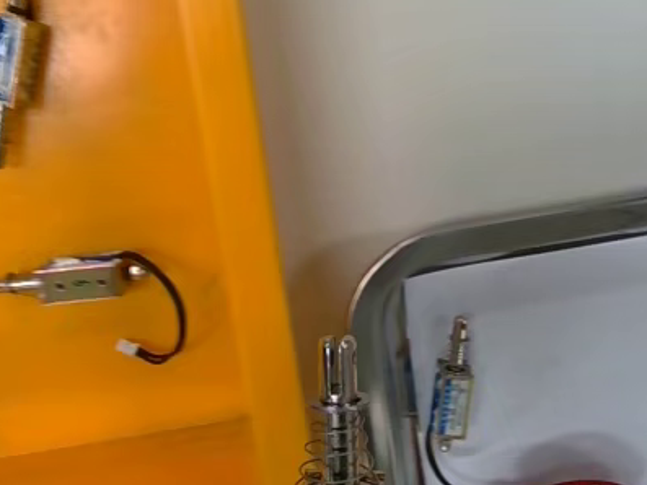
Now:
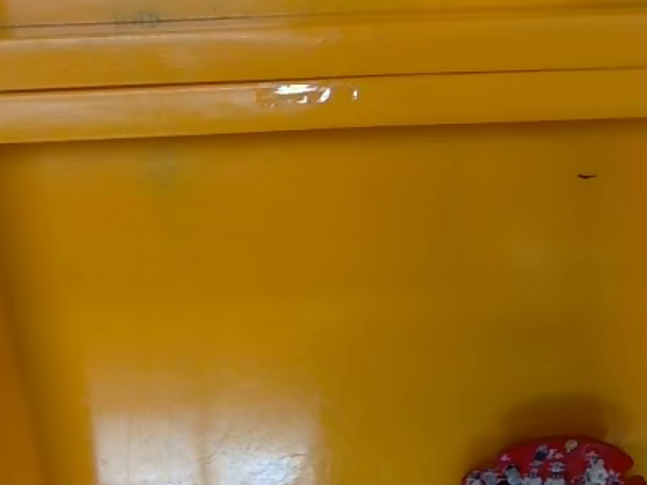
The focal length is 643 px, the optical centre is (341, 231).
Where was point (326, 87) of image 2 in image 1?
out of view
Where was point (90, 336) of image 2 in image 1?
out of view
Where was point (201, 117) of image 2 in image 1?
out of view
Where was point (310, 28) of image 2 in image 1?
out of view
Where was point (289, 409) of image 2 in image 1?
out of view
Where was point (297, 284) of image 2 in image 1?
out of view
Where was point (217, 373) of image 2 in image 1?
out of view
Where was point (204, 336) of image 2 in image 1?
out of view
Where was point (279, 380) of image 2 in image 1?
out of view
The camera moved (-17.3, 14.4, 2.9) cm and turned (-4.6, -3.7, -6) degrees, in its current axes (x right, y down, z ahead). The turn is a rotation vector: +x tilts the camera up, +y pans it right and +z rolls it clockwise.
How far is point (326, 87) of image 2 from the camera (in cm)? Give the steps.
Same point in image 1: out of view, so can't triangulate
Estimated depth ≈ 19.3 cm
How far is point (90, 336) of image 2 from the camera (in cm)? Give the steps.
Same point in image 1: out of view, so can't triangulate
Estimated depth ≈ 28.6 cm
